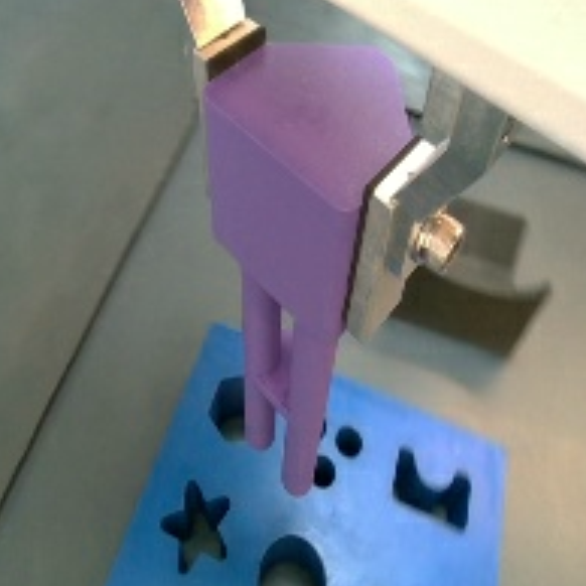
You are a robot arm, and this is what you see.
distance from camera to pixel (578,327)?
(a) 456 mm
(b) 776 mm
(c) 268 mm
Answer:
(a)
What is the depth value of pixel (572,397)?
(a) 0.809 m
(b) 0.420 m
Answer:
(b)
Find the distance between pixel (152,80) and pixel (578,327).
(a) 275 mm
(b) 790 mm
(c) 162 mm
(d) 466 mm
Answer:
(d)
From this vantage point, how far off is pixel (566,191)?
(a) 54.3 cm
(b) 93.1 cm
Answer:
(a)
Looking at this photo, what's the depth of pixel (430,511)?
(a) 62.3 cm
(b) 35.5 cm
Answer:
(b)
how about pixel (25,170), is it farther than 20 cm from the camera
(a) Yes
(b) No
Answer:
(a)
